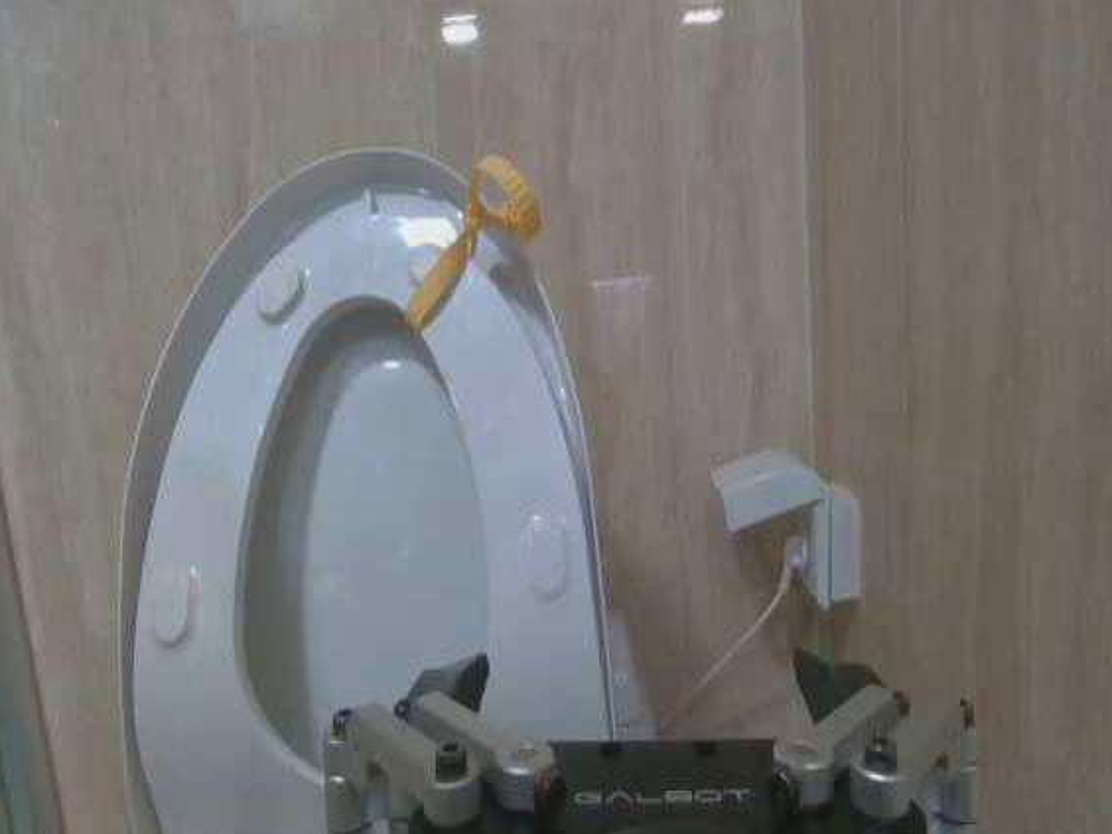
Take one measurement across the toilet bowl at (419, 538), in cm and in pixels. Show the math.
Actual size ≈ 39.4 cm
Edges: (123, 560), (593, 526)
Size in pixels = √((593 − 123)² + (560 − 526)²) = 471 px
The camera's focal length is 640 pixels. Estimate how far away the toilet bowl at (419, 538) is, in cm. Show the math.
Depth = focal length × actual size ÷ size in pixels = 640 × 39.4 ÷ 471 = 53.5 cm
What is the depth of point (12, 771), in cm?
79.9
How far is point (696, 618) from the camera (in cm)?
83.2
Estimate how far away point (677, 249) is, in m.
0.797
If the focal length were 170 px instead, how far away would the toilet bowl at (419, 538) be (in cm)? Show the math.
Depth = focal length × actual size ÷ size in pixels = 170 × 39.4 ÷ 471 = 14.2 cm
